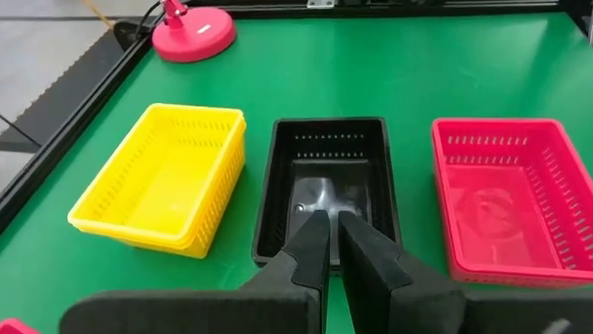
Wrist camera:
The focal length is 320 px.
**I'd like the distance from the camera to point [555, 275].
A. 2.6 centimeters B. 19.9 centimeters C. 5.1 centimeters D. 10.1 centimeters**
B

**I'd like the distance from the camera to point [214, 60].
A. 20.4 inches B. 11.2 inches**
A

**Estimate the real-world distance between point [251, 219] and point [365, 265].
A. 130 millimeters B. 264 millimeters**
B

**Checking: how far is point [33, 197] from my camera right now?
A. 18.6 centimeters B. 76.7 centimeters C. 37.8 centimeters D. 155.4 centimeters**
C

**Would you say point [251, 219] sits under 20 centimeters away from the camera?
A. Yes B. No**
B

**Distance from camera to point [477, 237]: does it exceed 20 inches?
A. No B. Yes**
A

